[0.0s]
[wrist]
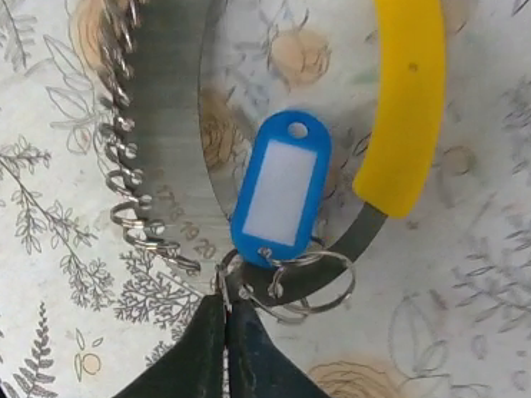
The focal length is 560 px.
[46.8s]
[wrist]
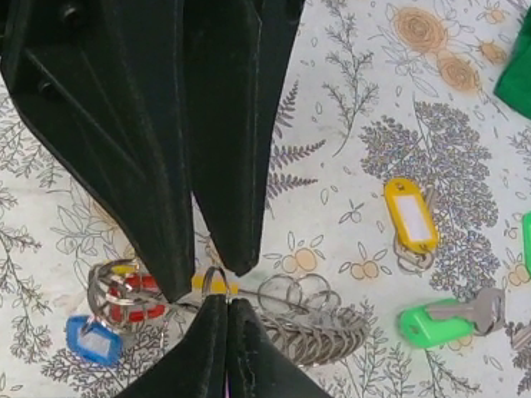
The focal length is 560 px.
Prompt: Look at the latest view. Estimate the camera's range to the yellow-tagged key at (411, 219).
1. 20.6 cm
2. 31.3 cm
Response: 2

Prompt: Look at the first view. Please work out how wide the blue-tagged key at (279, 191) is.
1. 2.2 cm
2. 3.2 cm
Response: 1

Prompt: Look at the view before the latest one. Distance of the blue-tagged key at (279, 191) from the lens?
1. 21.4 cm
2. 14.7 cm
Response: 2

